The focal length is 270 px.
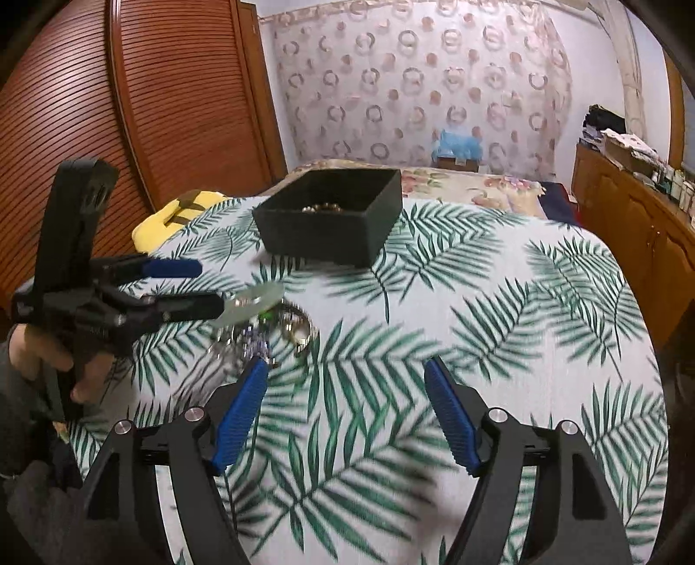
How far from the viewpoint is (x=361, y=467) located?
0.125 m

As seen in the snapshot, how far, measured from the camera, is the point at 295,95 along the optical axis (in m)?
1.788

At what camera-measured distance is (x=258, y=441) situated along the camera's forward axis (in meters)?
0.142

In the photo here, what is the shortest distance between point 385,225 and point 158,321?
0.731ft

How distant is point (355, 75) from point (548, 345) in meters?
2.209

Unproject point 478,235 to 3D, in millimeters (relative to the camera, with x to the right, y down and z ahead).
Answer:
(147, -65, 268)

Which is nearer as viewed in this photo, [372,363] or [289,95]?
[372,363]

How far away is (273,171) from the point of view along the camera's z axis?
4.544 feet

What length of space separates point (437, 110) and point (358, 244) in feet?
6.515

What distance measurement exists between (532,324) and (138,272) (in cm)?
32.7

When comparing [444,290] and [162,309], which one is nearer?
[162,309]

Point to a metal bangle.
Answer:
(298, 332)

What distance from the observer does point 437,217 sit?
306mm

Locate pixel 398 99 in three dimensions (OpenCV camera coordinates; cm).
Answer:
(39.3, -145.9, 159.8)

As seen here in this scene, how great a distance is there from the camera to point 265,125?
1211 millimetres

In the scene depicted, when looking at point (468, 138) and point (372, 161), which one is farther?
point (372, 161)

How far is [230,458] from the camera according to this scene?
6.9cm

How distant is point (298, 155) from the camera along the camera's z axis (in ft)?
7.200
